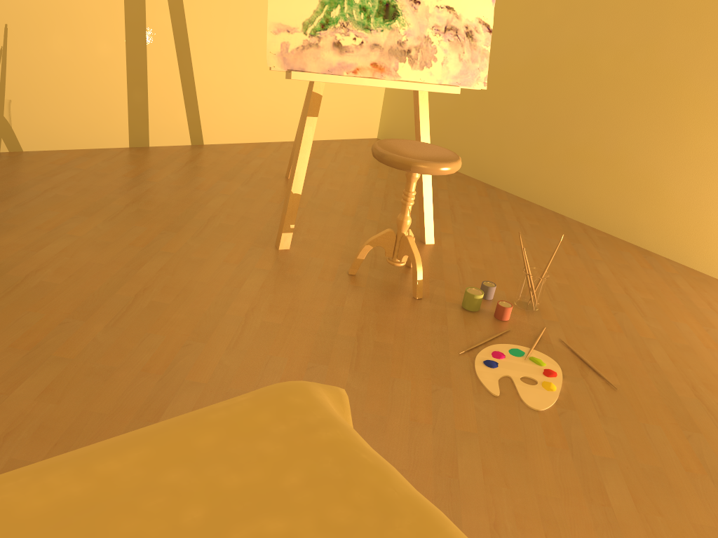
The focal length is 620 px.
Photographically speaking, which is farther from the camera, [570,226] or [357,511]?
[570,226]

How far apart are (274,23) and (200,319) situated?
1167mm

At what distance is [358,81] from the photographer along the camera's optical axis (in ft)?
8.42

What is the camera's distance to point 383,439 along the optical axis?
1664mm

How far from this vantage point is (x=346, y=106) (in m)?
4.65

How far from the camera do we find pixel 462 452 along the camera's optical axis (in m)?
1.67

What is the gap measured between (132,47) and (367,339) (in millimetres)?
2415

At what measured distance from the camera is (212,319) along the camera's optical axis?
6.86 feet

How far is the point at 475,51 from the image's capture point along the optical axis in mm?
2792

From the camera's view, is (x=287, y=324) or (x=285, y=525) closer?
(x=285, y=525)

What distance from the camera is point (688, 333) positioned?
2.55 metres

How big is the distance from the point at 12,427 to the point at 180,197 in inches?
69.3

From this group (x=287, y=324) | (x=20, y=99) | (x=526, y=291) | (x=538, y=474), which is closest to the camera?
(x=538, y=474)

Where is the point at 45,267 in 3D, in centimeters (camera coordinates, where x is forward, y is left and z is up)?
(224, 113, 0)

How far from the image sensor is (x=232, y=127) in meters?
4.11

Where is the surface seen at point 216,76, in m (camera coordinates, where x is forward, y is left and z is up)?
(3.89, 0.89, 1.21)

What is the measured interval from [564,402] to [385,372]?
57cm

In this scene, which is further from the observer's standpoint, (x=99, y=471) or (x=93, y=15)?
(x=93, y=15)

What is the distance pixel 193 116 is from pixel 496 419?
2.89 m

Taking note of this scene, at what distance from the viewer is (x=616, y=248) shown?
339 centimetres

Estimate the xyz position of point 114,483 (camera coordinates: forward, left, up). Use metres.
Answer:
(0.85, 0.33, -0.29)

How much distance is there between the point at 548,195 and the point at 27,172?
9.61ft

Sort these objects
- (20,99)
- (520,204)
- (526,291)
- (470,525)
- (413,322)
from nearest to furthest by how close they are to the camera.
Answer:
(470,525), (413,322), (526,291), (20,99), (520,204)
